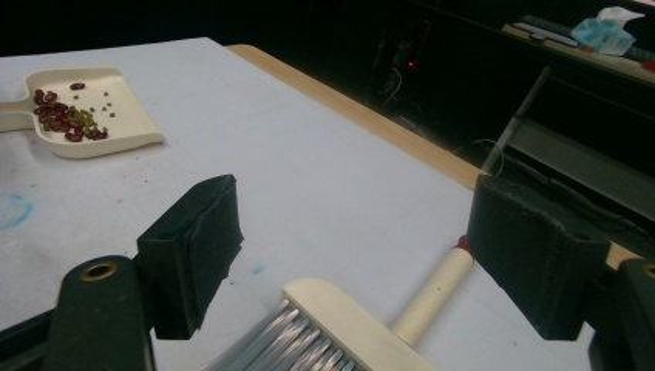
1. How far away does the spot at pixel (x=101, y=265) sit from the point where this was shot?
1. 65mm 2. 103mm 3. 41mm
1
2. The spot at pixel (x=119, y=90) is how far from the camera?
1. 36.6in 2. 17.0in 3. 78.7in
2
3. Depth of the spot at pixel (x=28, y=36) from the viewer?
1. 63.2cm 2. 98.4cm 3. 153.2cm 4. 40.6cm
2
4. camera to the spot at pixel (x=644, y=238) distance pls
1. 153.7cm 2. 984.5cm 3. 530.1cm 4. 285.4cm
1
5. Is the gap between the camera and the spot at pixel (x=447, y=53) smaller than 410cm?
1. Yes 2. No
1
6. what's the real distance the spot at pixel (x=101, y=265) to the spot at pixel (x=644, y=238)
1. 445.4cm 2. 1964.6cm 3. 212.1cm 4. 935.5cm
3
